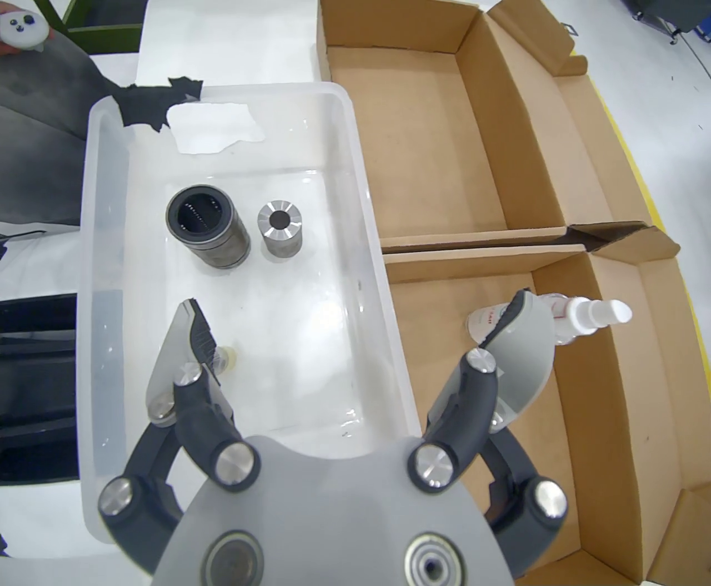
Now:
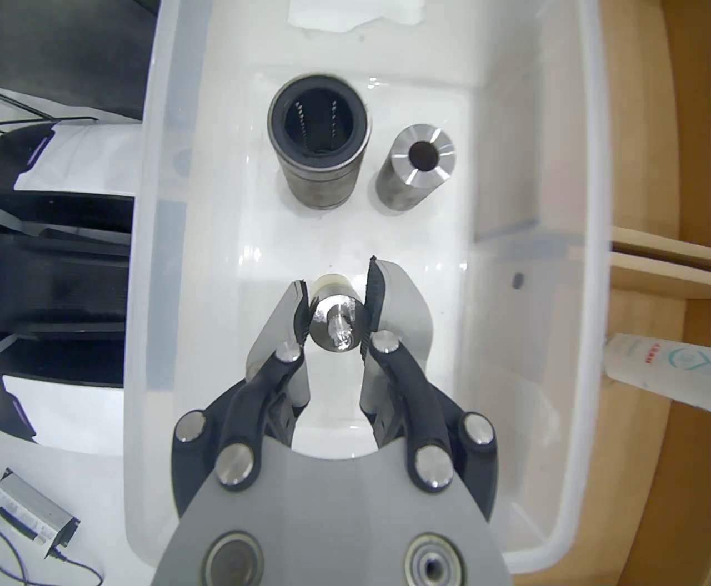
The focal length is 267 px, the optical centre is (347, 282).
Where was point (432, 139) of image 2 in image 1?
[284, 208]
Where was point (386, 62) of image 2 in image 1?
[256, 163]
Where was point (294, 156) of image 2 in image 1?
[186, 237]
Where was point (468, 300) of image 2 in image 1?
[351, 310]
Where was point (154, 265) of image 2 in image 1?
[95, 319]
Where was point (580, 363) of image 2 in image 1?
[384, 323]
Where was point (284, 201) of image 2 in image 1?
[199, 268]
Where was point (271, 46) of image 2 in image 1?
[173, 167]
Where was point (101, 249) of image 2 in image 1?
[54, 347]
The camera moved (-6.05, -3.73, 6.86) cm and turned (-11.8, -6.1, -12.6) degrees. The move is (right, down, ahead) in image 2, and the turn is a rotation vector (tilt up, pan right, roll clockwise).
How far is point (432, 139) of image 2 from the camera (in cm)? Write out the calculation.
Match in image 1: (284, 208)
Lens distortion: small
Corrected for the turn = (284, 208) rotated by (11.8, 6.1, 12.6) degrees = (334, 136)
Parallax in x = 334 - 432 = -98 px
Pixels from centre = 334 - 347 = -13 px
Depth = (focal length * move right - pixels from centre * move ahead) / parallax = (267 * (-6.05) - (-13) * 6.86) / (-98) = (-1615.35 - (-89.18)) / (-98) = -1526.17 / (-98) = 15.6 cm
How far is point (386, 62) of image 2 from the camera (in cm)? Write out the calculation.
Match in image 1: (256, 163)
Lens distortion: too large to triangulate
Depth ~ 18.4 cm
